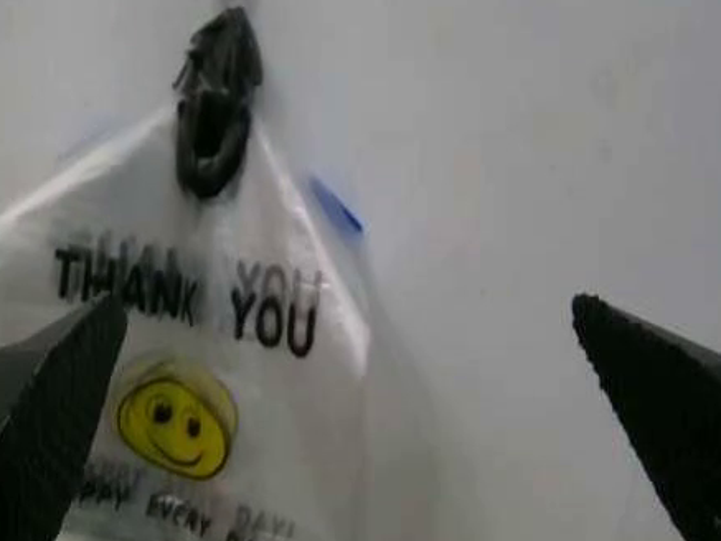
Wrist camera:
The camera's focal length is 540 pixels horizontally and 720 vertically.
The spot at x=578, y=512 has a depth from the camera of 47.2 cm.
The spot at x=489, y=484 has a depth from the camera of 47.0 cm.
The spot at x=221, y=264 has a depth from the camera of 43.1 cm.
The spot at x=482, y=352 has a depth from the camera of 46.9 cm.
